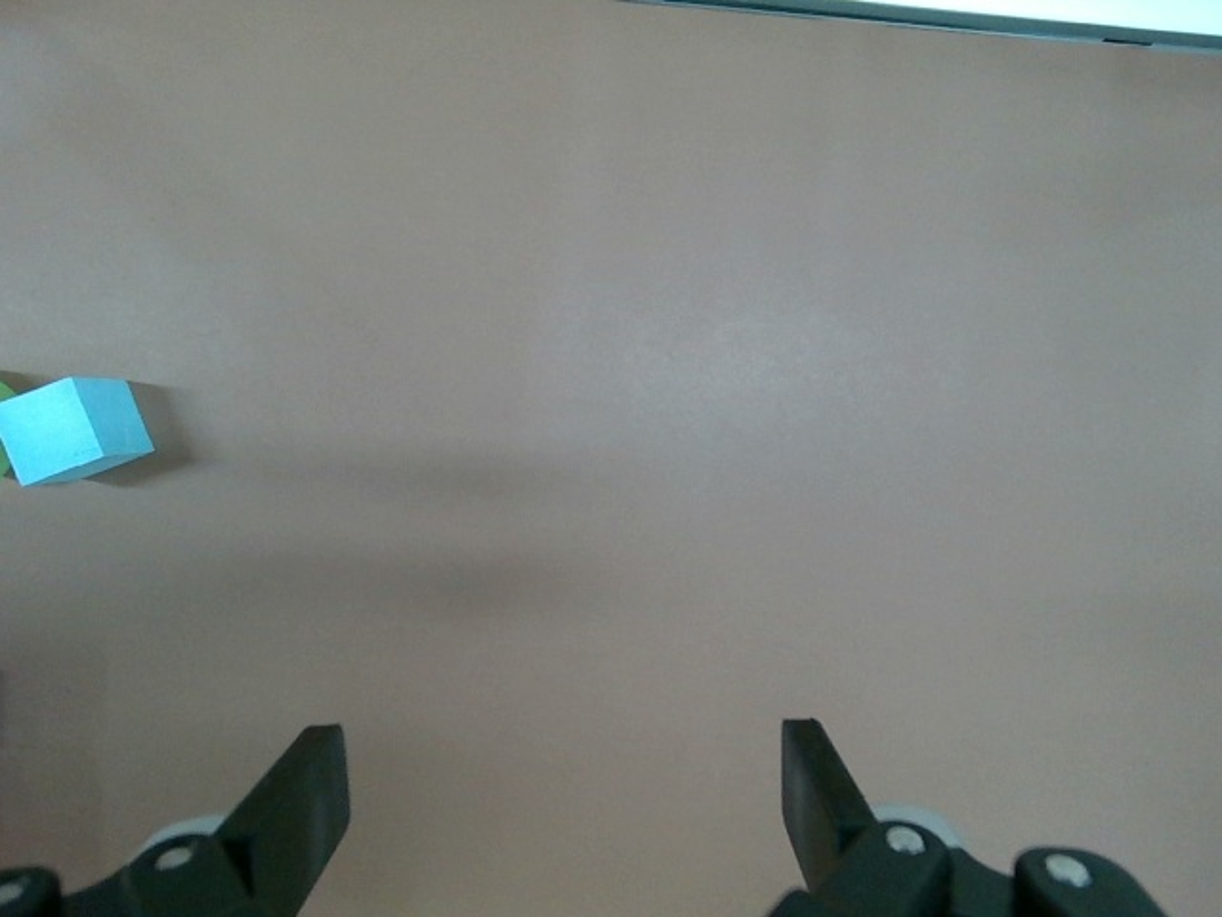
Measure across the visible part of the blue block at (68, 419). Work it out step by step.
Real span: about 6.6 cm
Edge pixels: (55, 382), (87, 474)
Span in the image = sqrt((87 - 55)^2 + (474 - 382)^2) = 97 px
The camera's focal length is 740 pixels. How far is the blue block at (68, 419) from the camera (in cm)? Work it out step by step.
Depth = focal length * real span / span in the image = 740 * 6.6 / 97 = 50.4 cm
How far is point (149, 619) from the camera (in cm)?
57.2
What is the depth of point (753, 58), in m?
0.547
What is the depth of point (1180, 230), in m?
0.559
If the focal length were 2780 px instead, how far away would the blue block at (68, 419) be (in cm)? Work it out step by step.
Depth = focal length * real span / span in the image = 2780 * 6.6 / 97 = 189.2 cm
